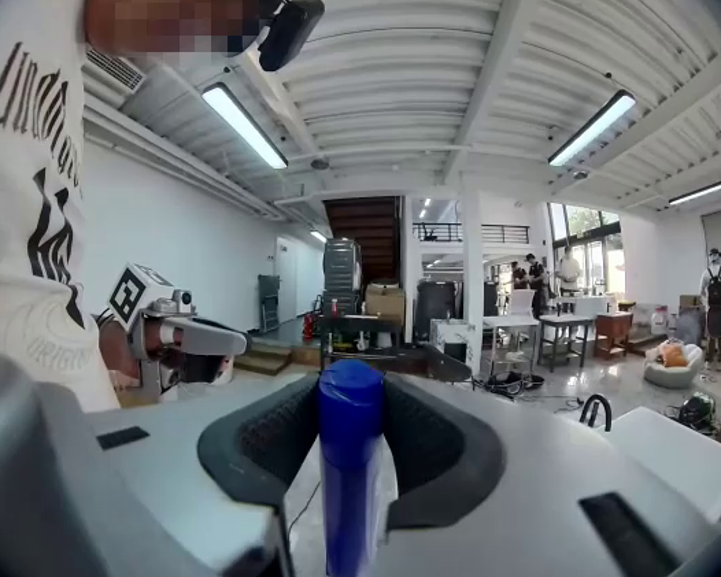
Input: Range to the surface at (444,182)? Answer in a sentence.
Output: The surface at (444,182) has a depth from the camera of 266 centimeters.
Input: Determine whether the surface at (391,182) is positioned at a distance of less than 620 centimeters from the camera. Yes or no?
Output: Yes
Input: Which is further off, the surface at (199,178) or the surface at (392,193)? Answer in a sentence.
Output: Between the surface at (199,178) and the surface at (392,193), the greater distance from the camera belongs to the surface at (392,193).
Input: Compute the depth of the surface at (416,280) in camera coordinates. Answer in a sentence.
Output: The distance from the camera to the surface at (416,280) comes out to 333 centimeters.
Input: What is the Euclidean distance between the surface at (199,178) and the surface at (392,193)? Answer in a sentence.
Output: Going straight from the surface at (199,178) to the surface at (392,193) covers 272 centimeters.
